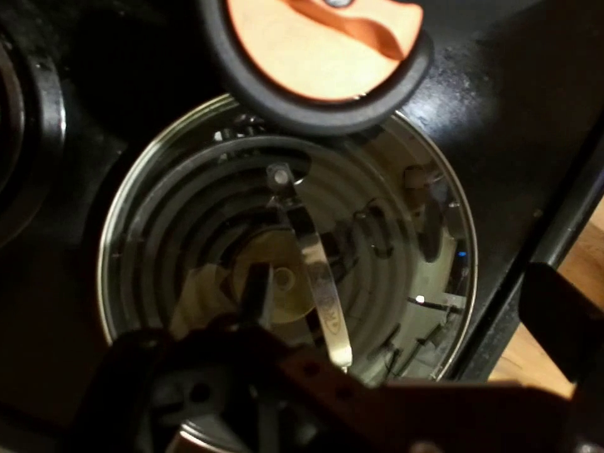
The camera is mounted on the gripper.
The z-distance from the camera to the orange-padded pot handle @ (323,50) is 0.142 m.
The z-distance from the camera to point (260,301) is 0.129 m.
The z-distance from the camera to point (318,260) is 0.219 m.
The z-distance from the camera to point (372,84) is 0.149 m.
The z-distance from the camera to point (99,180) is 0.274 m.
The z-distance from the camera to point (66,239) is 0.275 m.
